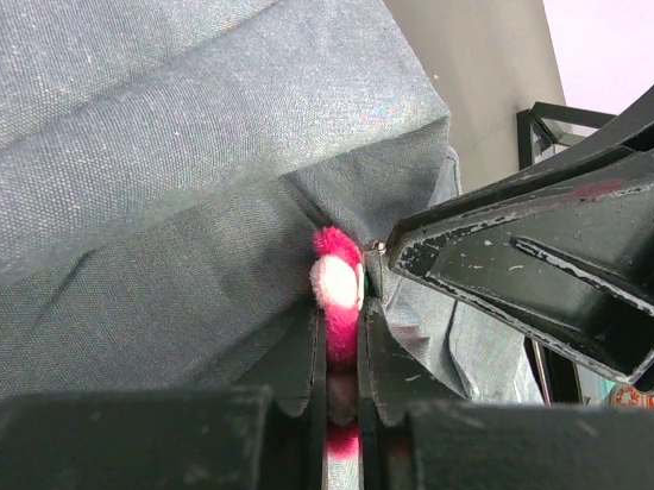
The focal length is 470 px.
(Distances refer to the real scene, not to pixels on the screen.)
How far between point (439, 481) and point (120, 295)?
95 millimetres

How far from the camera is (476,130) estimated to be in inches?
11.48

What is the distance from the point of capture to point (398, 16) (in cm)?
22.9

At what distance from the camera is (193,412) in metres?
0.03

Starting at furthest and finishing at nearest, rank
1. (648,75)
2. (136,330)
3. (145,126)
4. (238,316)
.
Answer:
(648,75) → (238,316) → (136,330) → (145,126)

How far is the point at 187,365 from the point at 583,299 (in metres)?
0.12

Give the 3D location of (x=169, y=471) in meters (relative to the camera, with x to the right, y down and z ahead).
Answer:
(-0.011, 0.015, 0.031)

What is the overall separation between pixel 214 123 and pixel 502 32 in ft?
1.11

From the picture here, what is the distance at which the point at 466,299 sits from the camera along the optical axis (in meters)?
0.14

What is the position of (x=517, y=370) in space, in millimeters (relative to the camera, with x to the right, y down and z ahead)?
(121, 79, 289)

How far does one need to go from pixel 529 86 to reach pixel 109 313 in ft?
1.30

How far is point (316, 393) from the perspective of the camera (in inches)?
3.07

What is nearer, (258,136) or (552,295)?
(258,136)

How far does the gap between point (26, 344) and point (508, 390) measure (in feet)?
0.81

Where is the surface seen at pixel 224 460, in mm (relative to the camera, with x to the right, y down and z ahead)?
(-7, 15, 31)

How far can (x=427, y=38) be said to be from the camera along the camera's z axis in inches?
9.86

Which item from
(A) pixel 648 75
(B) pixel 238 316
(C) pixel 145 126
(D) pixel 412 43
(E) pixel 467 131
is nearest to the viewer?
(C) pixel 145 126

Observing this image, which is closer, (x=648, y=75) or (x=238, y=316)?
(x=238, y=316)

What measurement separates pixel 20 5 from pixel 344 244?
0.09m

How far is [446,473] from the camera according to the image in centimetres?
3.0

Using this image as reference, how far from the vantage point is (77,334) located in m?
0.10

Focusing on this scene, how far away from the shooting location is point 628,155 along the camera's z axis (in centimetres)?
12.9
